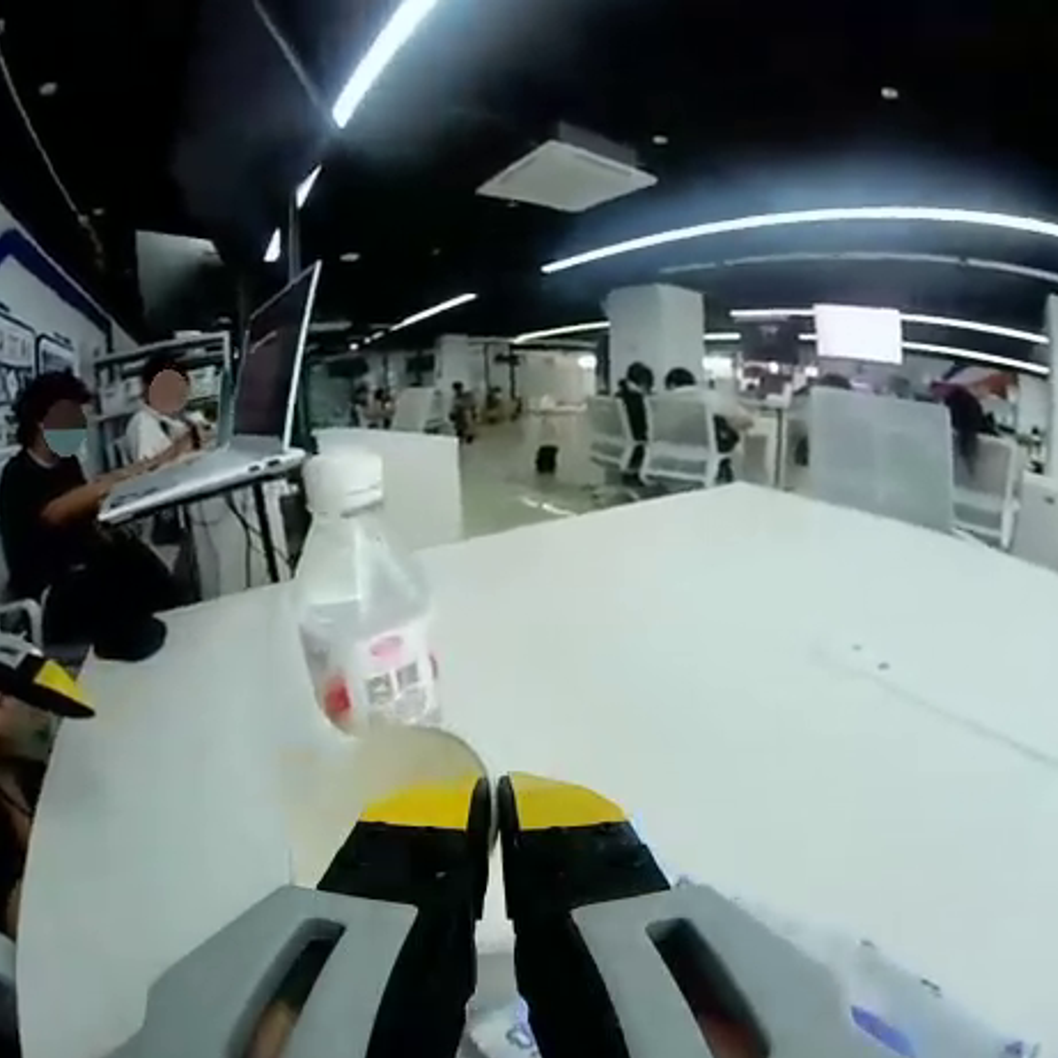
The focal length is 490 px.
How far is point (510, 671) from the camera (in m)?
0.357
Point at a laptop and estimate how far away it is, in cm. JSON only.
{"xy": [260, 411], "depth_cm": 61.4}
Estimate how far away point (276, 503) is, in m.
1.687
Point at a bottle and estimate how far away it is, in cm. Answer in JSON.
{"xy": [361, 590], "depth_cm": 18.5}
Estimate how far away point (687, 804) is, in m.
0.216
